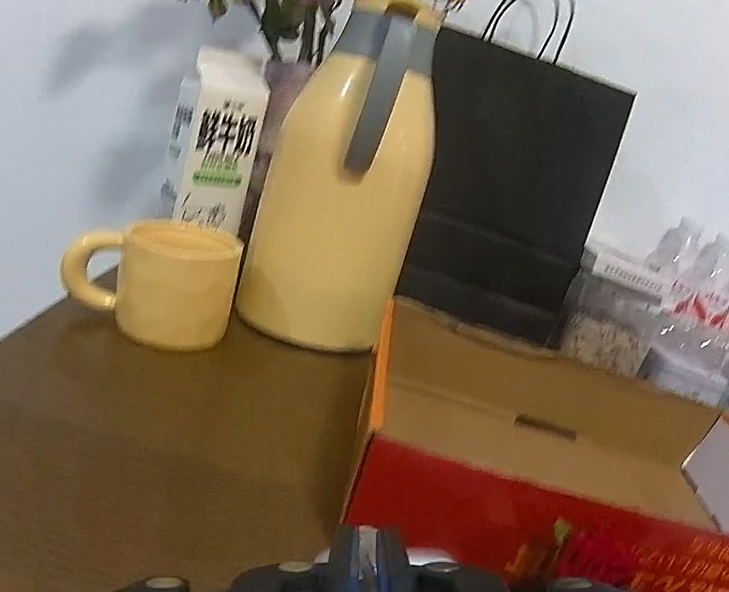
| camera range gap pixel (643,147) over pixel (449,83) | 3.7 inches |
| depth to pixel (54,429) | 12.2 inches |
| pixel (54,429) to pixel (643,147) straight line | 28.1 inches |
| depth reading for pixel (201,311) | 17.6 inches |
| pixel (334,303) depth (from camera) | 20.0 inches |
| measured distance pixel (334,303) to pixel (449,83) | 10.8 inches |
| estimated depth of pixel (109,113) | 28.7 inches |
